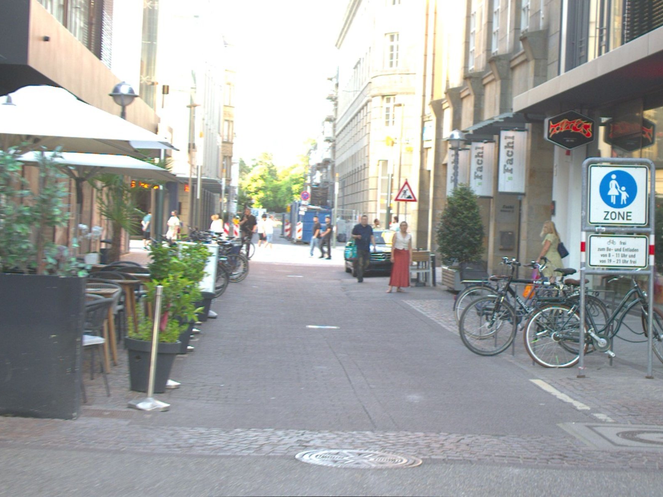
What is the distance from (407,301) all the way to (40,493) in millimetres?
21961

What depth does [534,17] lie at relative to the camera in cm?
3740

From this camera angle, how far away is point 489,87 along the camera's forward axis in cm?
4236

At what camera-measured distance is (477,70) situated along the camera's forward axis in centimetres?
4720

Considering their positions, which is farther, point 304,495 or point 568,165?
point 568,165

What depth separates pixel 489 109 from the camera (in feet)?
139

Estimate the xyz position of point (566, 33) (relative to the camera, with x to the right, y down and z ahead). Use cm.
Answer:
(533, -485, 3226)

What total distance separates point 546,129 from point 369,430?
2320cm

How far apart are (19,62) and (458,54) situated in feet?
108

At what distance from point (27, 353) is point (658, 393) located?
6.24 meters

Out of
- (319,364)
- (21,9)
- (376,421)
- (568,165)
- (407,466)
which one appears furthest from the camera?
(568,165)

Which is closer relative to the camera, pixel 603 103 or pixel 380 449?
pixel 380 449

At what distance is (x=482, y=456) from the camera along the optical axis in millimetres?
9425

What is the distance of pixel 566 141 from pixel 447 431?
1713 cm

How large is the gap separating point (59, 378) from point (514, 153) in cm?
2419

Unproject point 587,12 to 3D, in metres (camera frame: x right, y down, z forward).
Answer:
(5.30, -4.86, 29.42)

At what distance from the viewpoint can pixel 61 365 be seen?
9937 millimetres

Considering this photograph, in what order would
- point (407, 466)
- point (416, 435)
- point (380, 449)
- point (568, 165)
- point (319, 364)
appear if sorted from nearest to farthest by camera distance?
point (407, 466)
point (380, 449)
point (416, 435)
point (319, 364)
point (568, 165)

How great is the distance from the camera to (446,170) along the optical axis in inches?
2046

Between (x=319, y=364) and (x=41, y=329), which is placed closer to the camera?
(x=41, y=329)

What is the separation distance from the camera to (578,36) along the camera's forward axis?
1162 inches

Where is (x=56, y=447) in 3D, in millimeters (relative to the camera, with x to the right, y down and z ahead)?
(-1739, 1254, 8972)

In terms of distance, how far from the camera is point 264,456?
9000 mm
